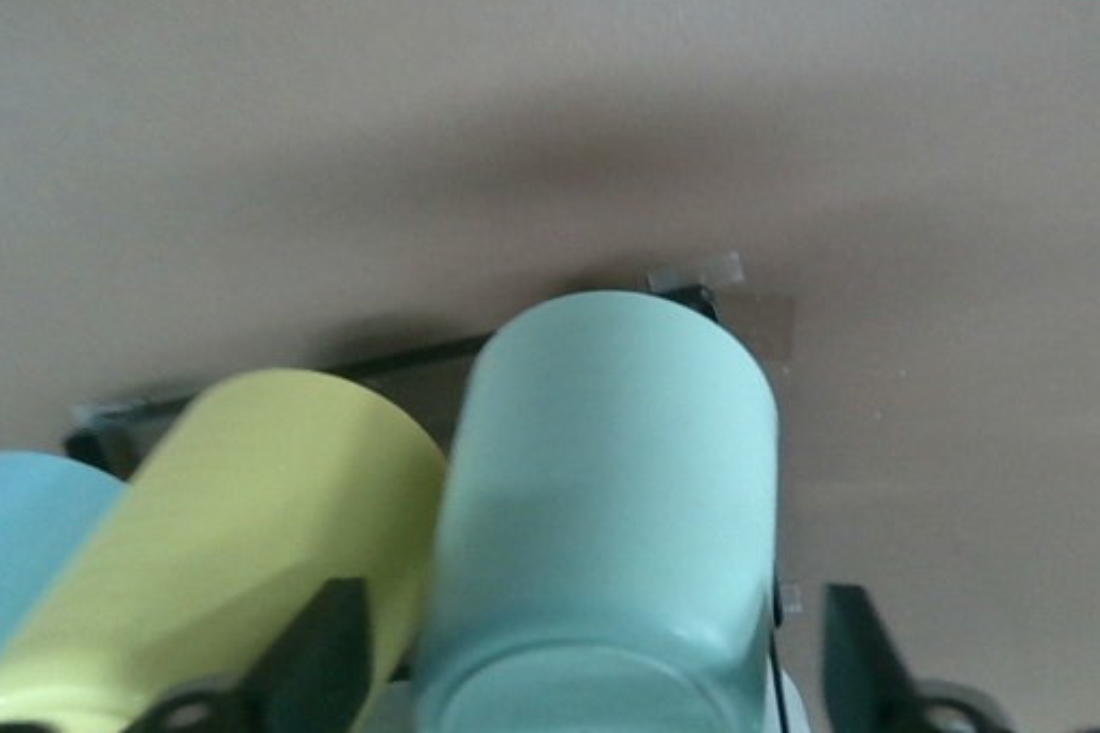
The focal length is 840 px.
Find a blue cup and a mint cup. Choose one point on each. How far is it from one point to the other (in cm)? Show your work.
Blue cup: at (27, 537), depth ≈ 18.5 cm
Mint cup: at (597, 520), depth ≈ 14.2 cm
Difference in the image plane ≈ 13.2 cm
Depth difference = 18.5 − 14.2 = 4.3 cm
Distance = √(difference in the image plane² + depth difference²) = √(13.2² + 4.3²) = 13.9 cm
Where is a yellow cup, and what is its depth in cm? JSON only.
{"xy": [240, 520], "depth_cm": 16.0}
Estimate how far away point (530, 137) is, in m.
0.261
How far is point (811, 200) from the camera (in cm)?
26.7
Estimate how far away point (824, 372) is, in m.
0.286
